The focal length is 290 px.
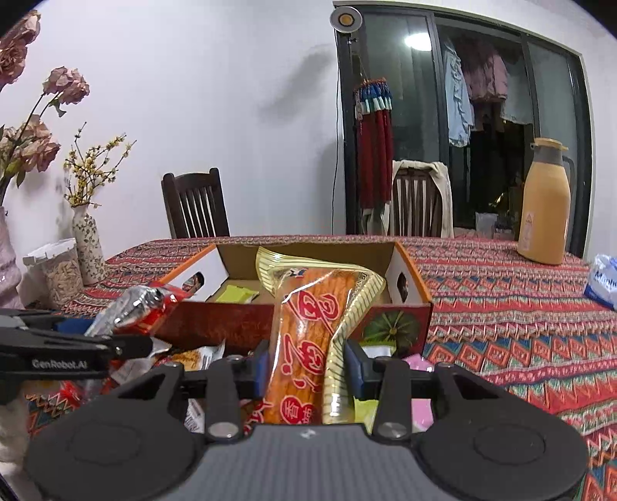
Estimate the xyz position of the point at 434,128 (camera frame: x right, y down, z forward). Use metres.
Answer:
(0.931, -1.124, 1.785)

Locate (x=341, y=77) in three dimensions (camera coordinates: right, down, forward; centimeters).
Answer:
(22.3, -139.9, 162.8)

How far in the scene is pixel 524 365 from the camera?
0.244 metres

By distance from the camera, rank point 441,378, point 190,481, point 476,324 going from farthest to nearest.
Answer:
point 476,324, point 441,378, point 190,481

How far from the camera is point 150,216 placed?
89.7 cm

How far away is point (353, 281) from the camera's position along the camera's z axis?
16.1cm

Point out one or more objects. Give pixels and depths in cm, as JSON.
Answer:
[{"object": "orange packet", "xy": [309, 339], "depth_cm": 13.3}]

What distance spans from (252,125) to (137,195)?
3.910 ft

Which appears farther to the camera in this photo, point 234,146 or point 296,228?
point 296,228

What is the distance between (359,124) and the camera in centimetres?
145.9

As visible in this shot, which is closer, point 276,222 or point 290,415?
point 290,415

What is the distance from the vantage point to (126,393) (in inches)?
2.67

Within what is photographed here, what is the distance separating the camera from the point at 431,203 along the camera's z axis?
1.596 m

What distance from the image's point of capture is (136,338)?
165mm

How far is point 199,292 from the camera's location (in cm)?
42.1

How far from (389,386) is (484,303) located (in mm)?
398

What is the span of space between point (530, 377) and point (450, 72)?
8.924ft

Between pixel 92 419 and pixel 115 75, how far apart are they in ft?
3.381
